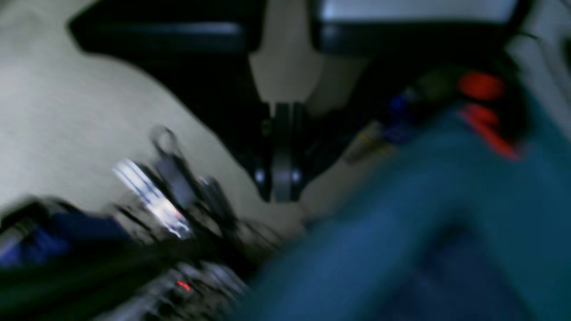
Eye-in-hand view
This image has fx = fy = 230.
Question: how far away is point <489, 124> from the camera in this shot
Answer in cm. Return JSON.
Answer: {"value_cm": 20.8}

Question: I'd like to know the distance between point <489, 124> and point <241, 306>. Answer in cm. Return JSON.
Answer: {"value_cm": 24.8}

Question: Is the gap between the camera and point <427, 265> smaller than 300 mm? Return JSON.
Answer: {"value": true}

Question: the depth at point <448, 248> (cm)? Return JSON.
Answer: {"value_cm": 18.8}

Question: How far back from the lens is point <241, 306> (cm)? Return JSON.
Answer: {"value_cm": 16.4}

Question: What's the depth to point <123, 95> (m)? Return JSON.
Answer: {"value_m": 0.930}

